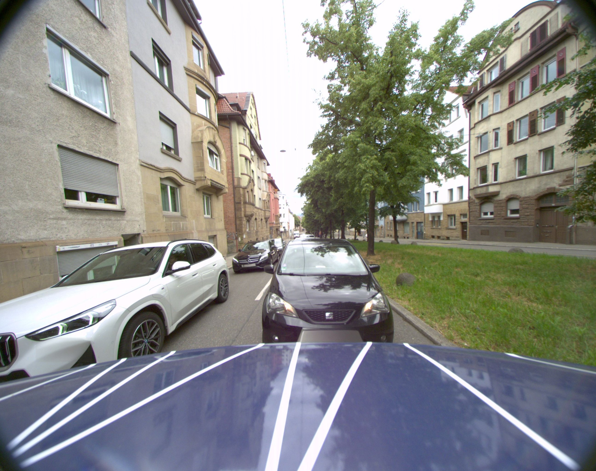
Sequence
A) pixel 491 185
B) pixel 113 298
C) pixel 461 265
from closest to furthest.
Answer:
pixel 113 298 < pixel 461 265 < pixel 491 185

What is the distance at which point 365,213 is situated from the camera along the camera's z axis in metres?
26.3

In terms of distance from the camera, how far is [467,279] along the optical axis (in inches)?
217

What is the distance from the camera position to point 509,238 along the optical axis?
18.7m

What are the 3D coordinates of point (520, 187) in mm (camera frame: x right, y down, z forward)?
(18648, -4239, 17653)

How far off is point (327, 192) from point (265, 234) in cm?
2100

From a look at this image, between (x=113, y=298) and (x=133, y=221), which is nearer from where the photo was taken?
(x=113, y=298)

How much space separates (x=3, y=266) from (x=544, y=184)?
27.9 m

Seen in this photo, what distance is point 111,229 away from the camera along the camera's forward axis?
7210 mm

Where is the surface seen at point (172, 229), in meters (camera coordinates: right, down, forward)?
(-6.43, -0.42, 10.60)

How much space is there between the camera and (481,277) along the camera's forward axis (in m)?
5.62

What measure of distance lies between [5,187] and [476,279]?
37.5 ft

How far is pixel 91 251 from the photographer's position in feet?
21.1

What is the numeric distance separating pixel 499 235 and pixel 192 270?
2607cm

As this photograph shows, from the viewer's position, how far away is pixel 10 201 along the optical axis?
15.6 feet

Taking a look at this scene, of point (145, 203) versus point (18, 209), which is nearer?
point (18, 209)

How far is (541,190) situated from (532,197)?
759 mm

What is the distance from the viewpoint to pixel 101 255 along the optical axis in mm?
6807

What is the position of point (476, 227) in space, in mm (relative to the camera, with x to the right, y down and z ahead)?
(18848, -1068, 22203)

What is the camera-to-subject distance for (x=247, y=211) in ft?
76.1

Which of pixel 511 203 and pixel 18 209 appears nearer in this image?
pixel 18 209

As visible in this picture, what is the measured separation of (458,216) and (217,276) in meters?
29.0

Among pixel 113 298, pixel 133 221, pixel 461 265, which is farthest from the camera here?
pixel 133 221
